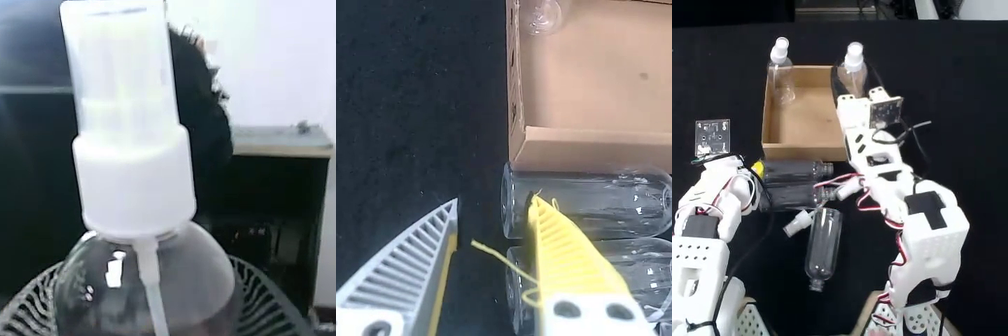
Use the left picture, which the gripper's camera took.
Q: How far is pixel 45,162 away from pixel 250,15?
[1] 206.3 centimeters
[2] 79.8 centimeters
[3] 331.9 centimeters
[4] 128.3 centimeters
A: [4] 128.3 centimeters
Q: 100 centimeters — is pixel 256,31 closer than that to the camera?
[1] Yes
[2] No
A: [2] No
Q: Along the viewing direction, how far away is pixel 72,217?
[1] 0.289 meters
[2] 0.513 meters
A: [2] 0.513 meters
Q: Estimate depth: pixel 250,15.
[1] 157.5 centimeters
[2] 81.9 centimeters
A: [1] 157.5 centimeters
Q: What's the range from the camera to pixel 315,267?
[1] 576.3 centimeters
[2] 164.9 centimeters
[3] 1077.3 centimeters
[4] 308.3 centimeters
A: [2] 164.9 centimeters
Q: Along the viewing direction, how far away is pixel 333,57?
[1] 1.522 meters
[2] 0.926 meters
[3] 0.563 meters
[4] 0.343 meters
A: [1] 1.522 meters
